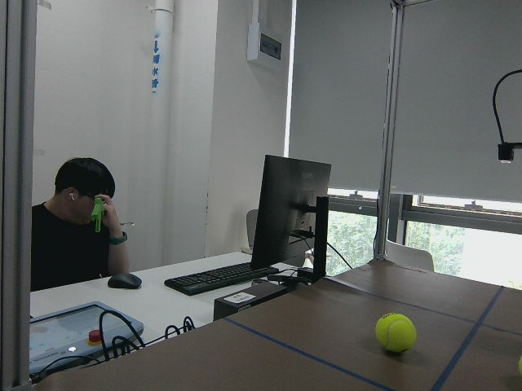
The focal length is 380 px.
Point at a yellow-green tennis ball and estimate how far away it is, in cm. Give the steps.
Pixel: (395, 333)
Opposite edges: (375, 332), (416, 332)
Size in the image = 416 - 375 = 41 px
Actual size ≈ 7.2 cm
Depth = focal length * actual size / size in the image = 380 * 7.2 / 41 = 66.7 cm
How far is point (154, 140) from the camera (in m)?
2.47
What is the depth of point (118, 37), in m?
2.47
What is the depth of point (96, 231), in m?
1.45
